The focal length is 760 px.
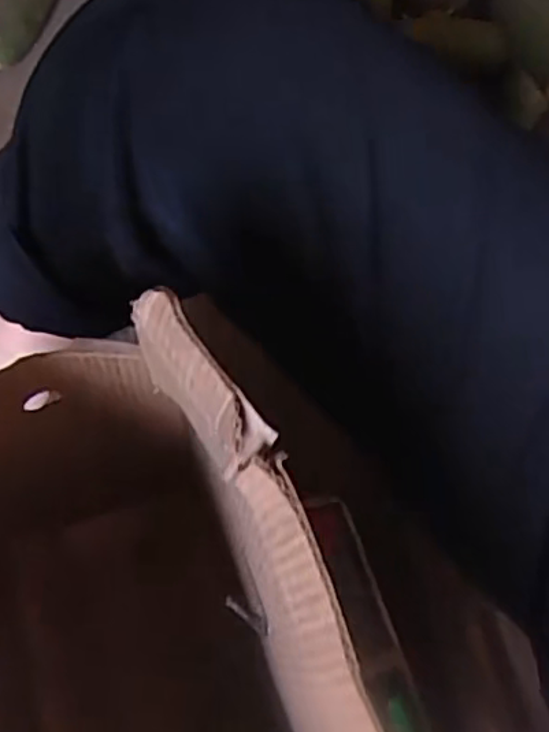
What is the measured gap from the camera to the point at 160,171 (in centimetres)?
33.4

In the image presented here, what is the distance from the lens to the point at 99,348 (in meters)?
0.319

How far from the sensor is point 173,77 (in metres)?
0.305

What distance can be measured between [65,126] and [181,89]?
78 mm

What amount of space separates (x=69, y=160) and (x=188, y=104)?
0.081m

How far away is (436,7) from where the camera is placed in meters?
0.818

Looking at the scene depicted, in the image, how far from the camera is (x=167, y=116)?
1.039ft

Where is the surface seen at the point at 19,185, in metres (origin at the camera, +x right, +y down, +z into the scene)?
(-0.136, -0.096, 0.392)

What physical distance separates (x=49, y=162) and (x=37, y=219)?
36mm

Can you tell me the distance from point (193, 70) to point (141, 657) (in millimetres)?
414

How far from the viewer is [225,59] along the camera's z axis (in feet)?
0.984

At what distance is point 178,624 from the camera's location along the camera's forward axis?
22.38 inches

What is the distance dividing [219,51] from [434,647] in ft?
1.610

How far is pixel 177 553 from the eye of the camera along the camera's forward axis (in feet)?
1.886

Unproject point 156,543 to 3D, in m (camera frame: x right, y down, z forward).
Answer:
(-0.088, 0.131, 0.567)

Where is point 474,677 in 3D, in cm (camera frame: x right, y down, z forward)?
(14.9, 23.5, 60.7)

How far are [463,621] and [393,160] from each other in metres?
0.416

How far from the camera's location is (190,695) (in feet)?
1.833
